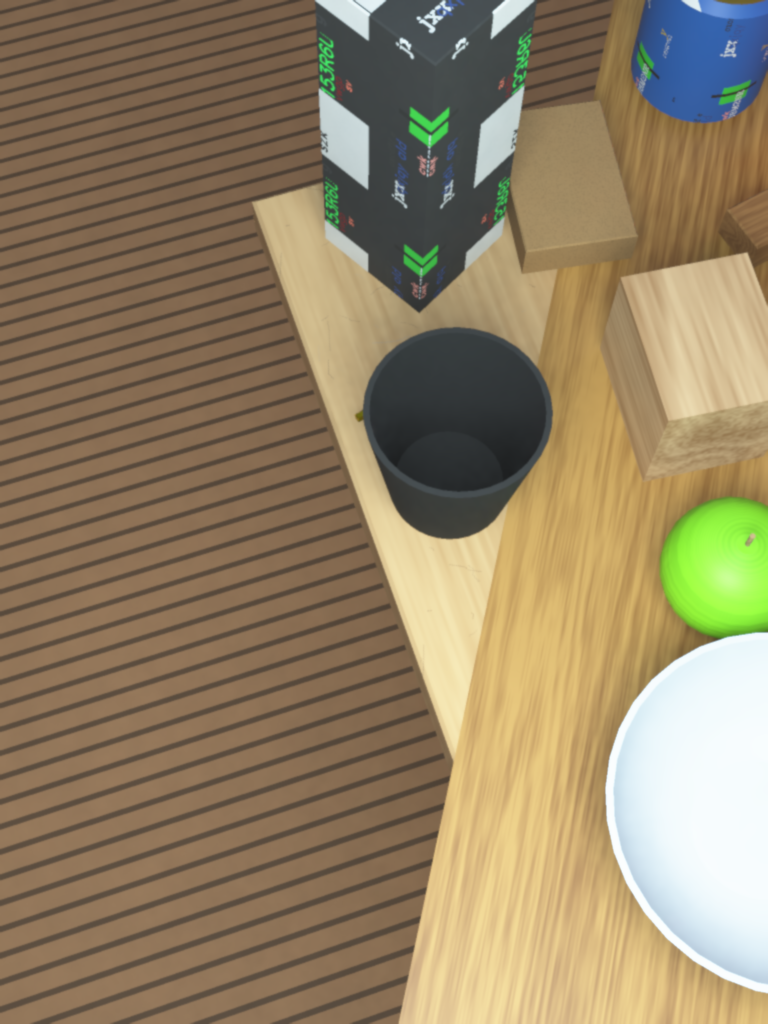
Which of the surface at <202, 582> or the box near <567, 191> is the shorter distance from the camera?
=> the box near <567, 191>
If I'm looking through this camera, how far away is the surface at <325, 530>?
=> ~156.6 cm
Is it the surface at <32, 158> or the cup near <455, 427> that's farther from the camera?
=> the surface at <32, 158>
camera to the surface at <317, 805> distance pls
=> ~145.7 cm
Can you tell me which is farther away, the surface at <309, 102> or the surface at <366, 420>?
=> the surface at <309, 102>
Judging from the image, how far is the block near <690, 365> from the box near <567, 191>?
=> ~14.5 cm
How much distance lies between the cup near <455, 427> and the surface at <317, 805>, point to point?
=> ~76.8 cm
